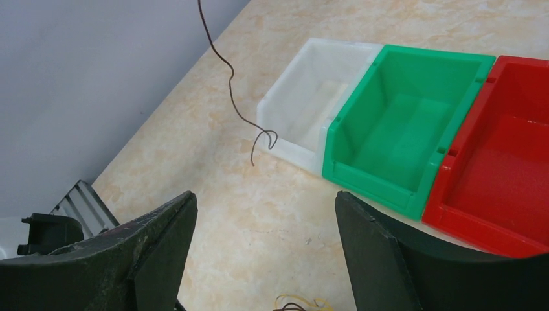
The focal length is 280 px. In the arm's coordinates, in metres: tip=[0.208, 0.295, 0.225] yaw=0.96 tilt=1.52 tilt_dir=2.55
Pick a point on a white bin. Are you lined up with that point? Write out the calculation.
White bin: at (302, 103)
Where the gripper would land if lowered vertically: (350, 283)
Gap right in the picture ≈ -0.028 m
Gap up in the picture ≈ 0.268 m
Picture right, in the arm's axes = (cos(yaw), sin(yaw)) = (cos(0.96), sin(0.96)) = (0.574, 0.819)
Picture up, in the arm's axes = (-sin(yaw), cos(yaw)) = (-0.819, 0.574)
Move = gap right · picture right + gap up · picture up = -0.028 · (0.574, 0.819) + 0.268 · (-0.819, 0.574) = (-0.236, 0.131) m
New position = tip + move = (0.208, 0.295) + (-0.236, 0.131) = (-0.028, 0.426) m
Length of the move = √((-0.236)² + 0.131²) = 0.270 m
Lined up (within 0.02 m)? 0.270 ≥ 0.02, so no
